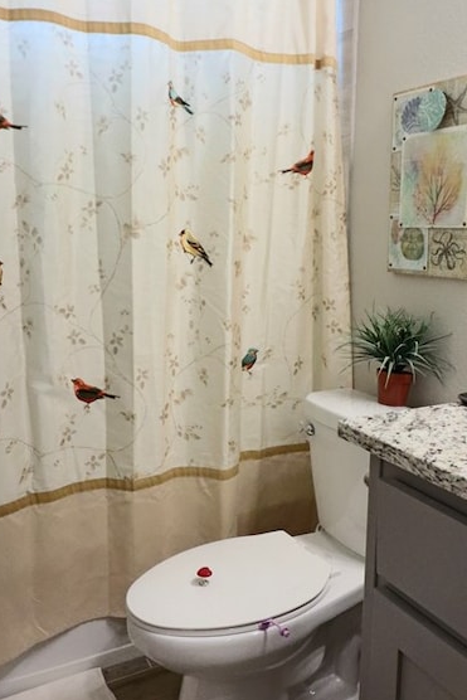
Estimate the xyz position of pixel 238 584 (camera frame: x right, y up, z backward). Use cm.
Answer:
(2, -52, -144)

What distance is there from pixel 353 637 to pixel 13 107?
5.28 ft

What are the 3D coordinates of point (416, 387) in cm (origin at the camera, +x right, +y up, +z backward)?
(48, -10, -161)

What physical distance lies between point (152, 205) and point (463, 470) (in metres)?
1.10

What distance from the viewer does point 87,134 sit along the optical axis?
155 cm

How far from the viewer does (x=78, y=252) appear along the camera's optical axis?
161cm

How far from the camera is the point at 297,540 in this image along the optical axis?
1648mm

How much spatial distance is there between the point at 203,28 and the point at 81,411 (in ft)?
3.51

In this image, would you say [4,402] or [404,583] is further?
[4,402]

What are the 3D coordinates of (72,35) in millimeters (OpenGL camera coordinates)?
(-397, 779, -1503)

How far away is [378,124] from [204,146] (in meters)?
0.49

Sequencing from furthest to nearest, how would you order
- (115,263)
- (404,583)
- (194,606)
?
(115,263) > (194,606) > (404,583)

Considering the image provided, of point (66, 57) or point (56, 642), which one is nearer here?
point (66, 57)

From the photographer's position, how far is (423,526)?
2.82 feet

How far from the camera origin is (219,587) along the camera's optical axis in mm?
1427

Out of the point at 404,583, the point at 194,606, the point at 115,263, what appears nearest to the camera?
the point at 404,583

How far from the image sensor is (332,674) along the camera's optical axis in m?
1.70

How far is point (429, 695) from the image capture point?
0.89m

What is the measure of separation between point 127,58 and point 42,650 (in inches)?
63.2

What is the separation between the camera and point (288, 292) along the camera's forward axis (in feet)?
5.95

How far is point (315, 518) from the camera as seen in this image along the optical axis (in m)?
2.02

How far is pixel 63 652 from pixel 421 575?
1.33m

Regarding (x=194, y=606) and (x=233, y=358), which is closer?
(x=194, y=606)
